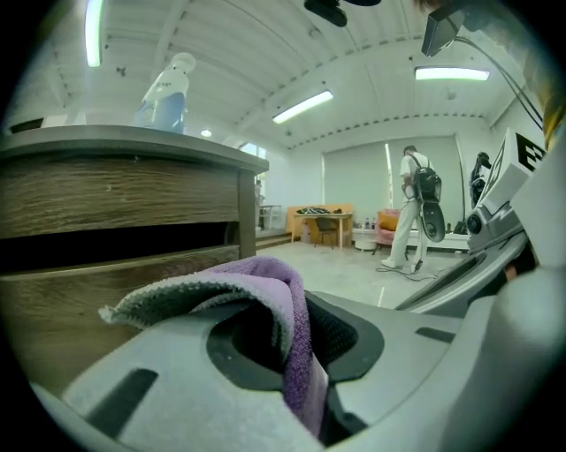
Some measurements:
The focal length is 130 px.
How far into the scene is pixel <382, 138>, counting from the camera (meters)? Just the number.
2.50
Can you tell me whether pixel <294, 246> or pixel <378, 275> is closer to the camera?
pixel <378, 275>
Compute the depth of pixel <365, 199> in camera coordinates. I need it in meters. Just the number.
3.03
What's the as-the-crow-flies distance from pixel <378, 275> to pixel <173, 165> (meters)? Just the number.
1.88
